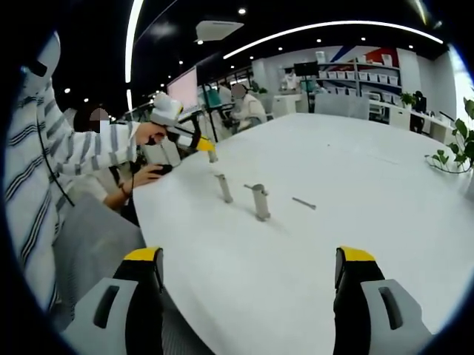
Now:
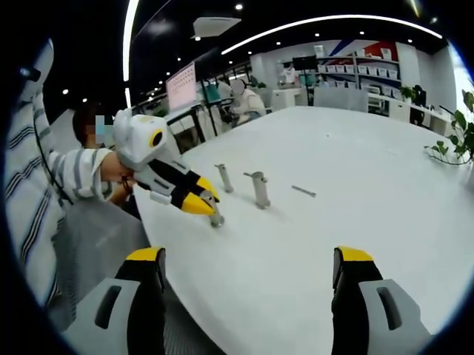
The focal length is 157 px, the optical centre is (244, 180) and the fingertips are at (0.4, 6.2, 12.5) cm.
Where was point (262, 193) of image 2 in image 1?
[262, 205]
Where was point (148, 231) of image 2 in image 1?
[145, 237]
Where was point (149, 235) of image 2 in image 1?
[146, 241]
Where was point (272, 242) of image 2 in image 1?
[271, 255]
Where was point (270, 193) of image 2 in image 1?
[270, 205]
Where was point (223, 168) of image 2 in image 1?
[223, 179]
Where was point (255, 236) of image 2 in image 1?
[255, 248]
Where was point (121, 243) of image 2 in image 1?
[120, 250]
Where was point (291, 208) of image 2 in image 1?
[291, 221]
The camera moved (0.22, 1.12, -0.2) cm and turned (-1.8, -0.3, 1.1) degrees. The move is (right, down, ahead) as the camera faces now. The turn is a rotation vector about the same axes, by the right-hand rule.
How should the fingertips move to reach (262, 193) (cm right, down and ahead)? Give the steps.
Same point in image 1: (262, 205)
Lens distortion: small
Without the rotation = (262, 205) rotated by (1.8, 0.3, -1.1) degrees = (263, 200)
Parallax in y = 200 - 193 = 7 px, too small to triangulate
Estimated depth: about 25.6 cm
Right of the camera = (x - centre x) * depth / focal length = (262 - 244) * 25.6 / 157 = 2.9 cm
Down from the camera = (y - centre y) * depth / focal length = (193 - 180) * 25.6 / 157 = 2.1 cm
From the fingertips = (right, down, depth) - fingertips = (2.9, 2.1, 25.6) - (0.4, 6.2, 12.5) = (2.5, -4.1, 13.1) cm
Between the fingers? no
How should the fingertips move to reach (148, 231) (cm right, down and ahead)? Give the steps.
Same point in image 1: (145, 237)
Lens distortion: too large to triangulate
Estimated depth: about 27.5 cm
Right of the camera: about -20.4 cm
Down from the camera: about 10.9 cm
From the fingertips = (right, down, depth) - fingertips = (-20.4, 10.9, 27.5) - (0.4, 6.2, 12.5) = (-20.8, 4.7, 15.0) cm
Between the fingers? no
